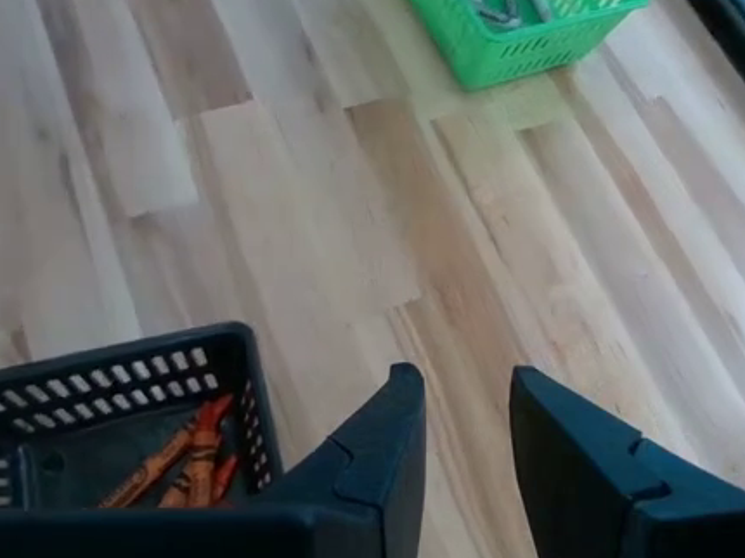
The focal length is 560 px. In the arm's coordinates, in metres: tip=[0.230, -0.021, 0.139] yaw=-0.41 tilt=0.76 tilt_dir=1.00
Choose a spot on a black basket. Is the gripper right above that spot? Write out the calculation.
Black basket: pixel (25, 437)
Spot straight below the gripper: (393, 464)
Offset right in the picture ≈ -0.147 m
Offset up in the picture ≈ 0.006 m
Picture right, in the arm's axes = (cos(yaw), sin(yaw)) = (cos(-0.41), sin(-0.41)) = (0.917, -0.399)
Picture up, in the arm's axes = (-sin(yaw), cos(yaw)) = (0.399, 0.917)
Move = offset right × picture right + offset up × picture up = -0.147 × (0.917, -0.399) + 0.006 × (0.399, 0.917) = (-0.132, 0.064) m
Target = tip + move = (0.230, -0.021) + (-0.132, 0.064) = (0.098, 0.043) m
Length of the move = √((-0.132)² + 0.064²) = 0.147 m
Lined up (within 0.02 m)? 0.147 ≥ 0.02, so no
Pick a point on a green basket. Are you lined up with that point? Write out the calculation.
Green basket: pixel (494, 56)
Spot straight below the gripper: (393, 464)
Offset right in the picture ≈ 0.045 m
Offset up in the picture ≈ 0.205 m
Picture right, in the arm's axes = (cos(yaw), sin(yaw)) = (cos(-0.41), sin(-0.41)) = (0.917, -0.399)
Picture up, in the arm's axes = (-sin(yaw), cos(yaw)) = (0.399, 0.917)
Move = offset right × picture right + offset up × picture up = 0.045 × (0.917, -0.399) + 0.205 × (0.399, 0.917) = (0.123, 0.170) m
Target = tip + move = (0.230, -0.021) + (0.123, 0.170) = (0.353, 0.149) m
Length of the move = √(0.123² + 0.170²) = 0.210 m
Lined up (within 0.02 m)? 0.210 ≥ 0.02, so no
